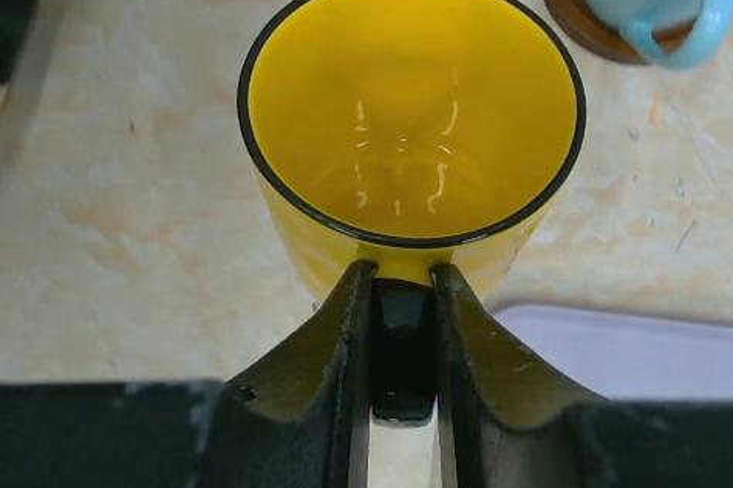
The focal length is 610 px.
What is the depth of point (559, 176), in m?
0.147
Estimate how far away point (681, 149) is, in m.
0.325
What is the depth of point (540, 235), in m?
0.313
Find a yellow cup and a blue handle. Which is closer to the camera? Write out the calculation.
Yellow cup: pixel (412, 102), depth: about 20.0 cm
Blue handle: pixel (707, 36), depth: about 22.9 cm
Comparison: 20.0 < 22.9
Closer: yellow cup
